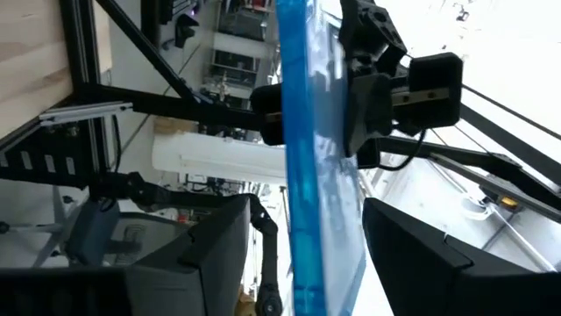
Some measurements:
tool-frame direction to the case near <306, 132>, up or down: up
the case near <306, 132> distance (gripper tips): 3.4 cm
